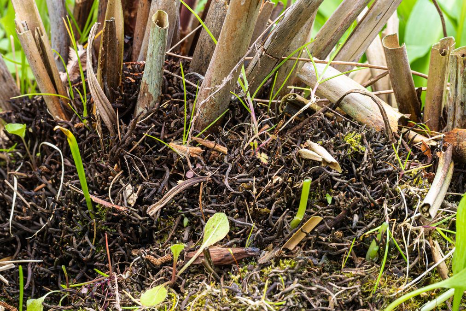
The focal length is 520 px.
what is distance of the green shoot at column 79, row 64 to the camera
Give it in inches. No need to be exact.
~12 inches
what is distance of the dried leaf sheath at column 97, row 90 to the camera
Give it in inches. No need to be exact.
~11 inches
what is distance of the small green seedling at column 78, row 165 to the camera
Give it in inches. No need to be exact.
~10 inches
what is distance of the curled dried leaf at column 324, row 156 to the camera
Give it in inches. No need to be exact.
~10 inches
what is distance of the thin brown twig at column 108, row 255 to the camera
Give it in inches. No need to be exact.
~10 inches
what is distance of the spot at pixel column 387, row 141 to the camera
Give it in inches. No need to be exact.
~11 inches
